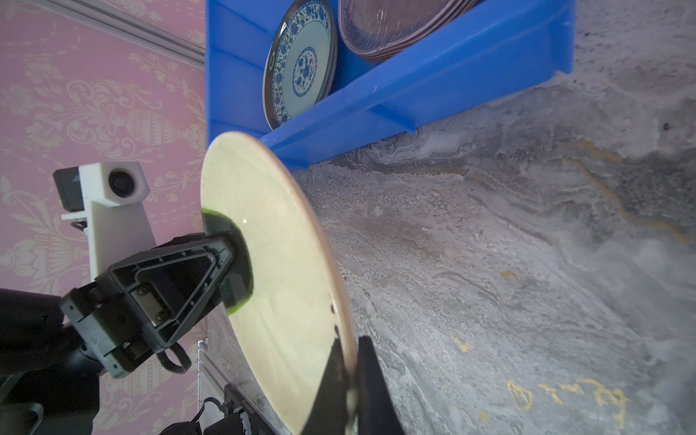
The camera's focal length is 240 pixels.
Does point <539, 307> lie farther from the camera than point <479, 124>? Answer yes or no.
no
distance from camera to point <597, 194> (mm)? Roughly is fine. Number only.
141
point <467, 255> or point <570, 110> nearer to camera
point <570, 110>
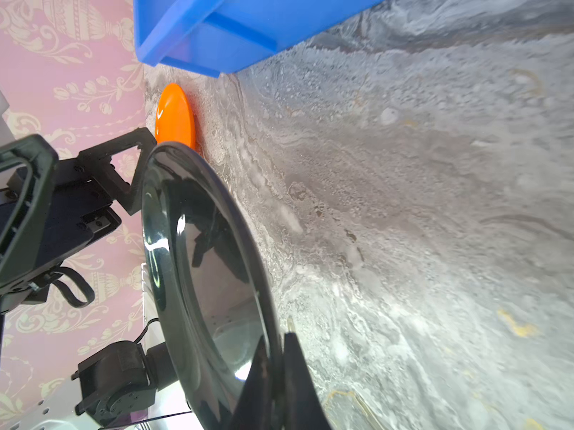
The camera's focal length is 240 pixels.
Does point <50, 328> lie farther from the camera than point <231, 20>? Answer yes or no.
yes
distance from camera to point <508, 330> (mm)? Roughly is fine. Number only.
132
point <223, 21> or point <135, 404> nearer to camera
point <223, 21>
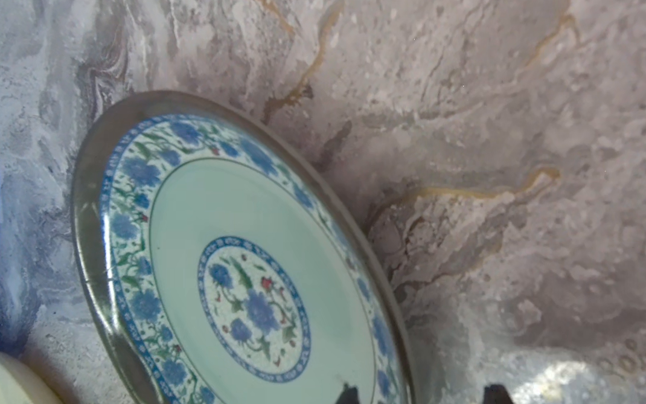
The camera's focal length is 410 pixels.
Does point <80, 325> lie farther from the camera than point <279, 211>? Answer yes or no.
yes
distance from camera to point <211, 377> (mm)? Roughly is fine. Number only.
194
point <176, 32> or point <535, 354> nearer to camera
point <535, 354>
